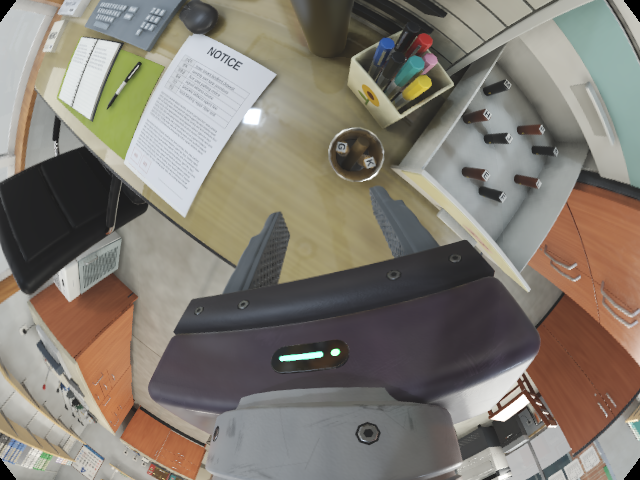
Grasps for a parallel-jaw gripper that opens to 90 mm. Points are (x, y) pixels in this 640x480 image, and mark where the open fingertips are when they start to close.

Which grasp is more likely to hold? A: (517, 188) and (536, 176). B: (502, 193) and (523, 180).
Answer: A

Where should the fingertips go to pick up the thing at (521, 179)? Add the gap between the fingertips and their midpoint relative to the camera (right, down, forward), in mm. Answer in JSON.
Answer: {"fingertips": [[525, 191], [527, 170]], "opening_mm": 38, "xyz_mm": [359, -102, 283]}

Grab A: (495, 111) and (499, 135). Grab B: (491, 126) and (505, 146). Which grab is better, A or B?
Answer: B

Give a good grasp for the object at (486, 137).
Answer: [[494, 126], [498, 150]]

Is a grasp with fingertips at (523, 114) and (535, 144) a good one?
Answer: Yes

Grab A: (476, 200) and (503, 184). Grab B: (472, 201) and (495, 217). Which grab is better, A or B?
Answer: A

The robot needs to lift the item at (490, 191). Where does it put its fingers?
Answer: [[488, 204], [493, 182]]

